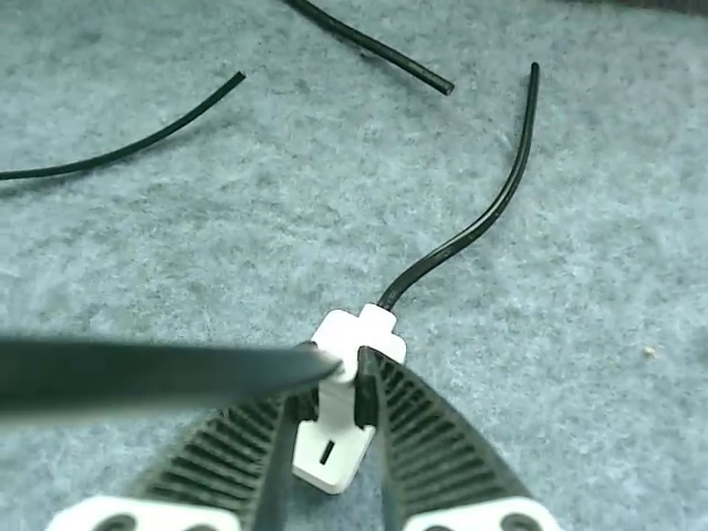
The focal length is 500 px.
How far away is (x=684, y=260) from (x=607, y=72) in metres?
0.084

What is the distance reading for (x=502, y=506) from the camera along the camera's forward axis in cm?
7.6

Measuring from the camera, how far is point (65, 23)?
0.237 metres

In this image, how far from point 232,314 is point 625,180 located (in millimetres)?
152

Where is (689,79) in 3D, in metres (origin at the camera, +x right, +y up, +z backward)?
(0.129, 0.075, -0.200)

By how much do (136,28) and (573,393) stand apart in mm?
241

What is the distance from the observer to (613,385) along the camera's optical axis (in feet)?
0.523

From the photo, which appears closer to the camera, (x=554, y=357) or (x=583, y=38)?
(x=554, y=357)

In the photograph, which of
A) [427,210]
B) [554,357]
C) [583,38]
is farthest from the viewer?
[583,38]

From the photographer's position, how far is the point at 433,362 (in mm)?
167

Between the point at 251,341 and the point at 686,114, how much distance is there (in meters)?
0.186

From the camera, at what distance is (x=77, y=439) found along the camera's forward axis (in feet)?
0.548

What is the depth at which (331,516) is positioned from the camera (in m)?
0.154

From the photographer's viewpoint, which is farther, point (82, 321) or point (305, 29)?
point (305, 29)

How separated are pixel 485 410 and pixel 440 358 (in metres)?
0.021

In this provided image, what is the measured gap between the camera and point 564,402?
0.159 m

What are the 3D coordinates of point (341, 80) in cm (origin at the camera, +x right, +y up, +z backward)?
(-1.1, 7.9, -21.2)

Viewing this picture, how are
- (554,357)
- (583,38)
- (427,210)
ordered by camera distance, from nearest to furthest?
(554,357) < (427,210) < (583,38)

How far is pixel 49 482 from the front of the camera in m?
0.163

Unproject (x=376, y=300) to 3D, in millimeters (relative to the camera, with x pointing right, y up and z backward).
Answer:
(4, -12, -176)

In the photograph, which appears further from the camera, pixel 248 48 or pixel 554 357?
pixel 248 48

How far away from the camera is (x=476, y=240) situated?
182 millimetres

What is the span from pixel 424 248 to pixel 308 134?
69mm
